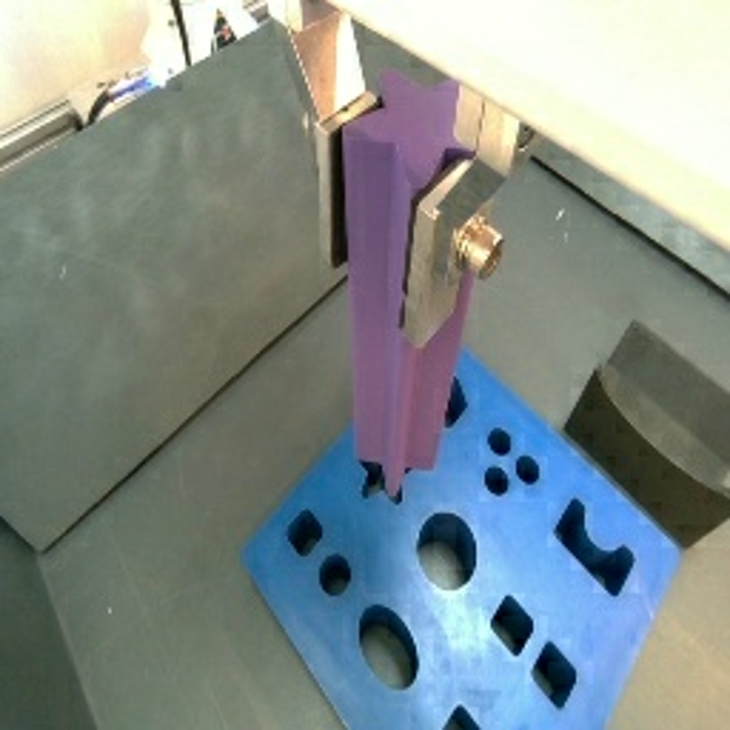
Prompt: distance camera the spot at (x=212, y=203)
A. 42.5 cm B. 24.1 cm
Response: A

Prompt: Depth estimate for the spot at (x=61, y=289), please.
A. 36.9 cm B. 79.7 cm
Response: A

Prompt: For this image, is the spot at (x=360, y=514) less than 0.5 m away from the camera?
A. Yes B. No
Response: A

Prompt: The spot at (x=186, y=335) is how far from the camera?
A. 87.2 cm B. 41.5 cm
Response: B

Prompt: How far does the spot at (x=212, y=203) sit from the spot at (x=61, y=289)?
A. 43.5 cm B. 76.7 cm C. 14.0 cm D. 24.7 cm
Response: C

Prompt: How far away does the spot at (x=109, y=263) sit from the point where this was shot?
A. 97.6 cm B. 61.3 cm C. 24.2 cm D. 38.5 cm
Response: D

